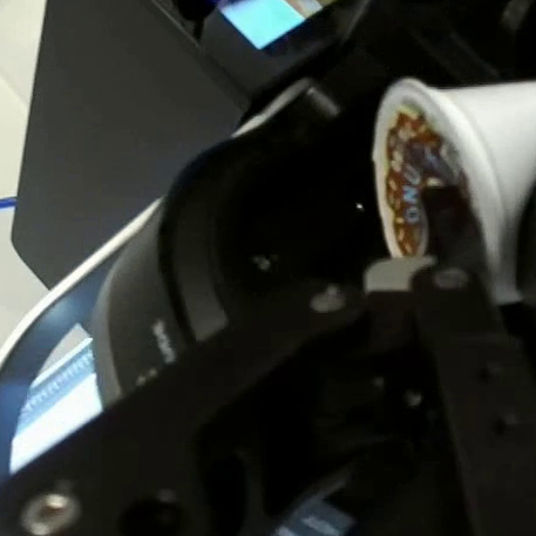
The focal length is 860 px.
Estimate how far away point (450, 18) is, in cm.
22.9
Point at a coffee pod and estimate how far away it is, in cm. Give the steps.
Position in the image: (496, 141)
Endpoints: (507, 85), (509, 302)
Span in pixels = √((509 − 507)² + (302 − 85)²) = 217 px
Physical span ≈ 4.3 cm
Distance from the camera = focal length × physical span ÷ span in pixels = 860 × 4.3 ÷ 217 = 17.0 cm
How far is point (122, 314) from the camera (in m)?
0.18
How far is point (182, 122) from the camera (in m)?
0.26
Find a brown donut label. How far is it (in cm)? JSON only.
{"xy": [423, 161], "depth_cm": 18.4}
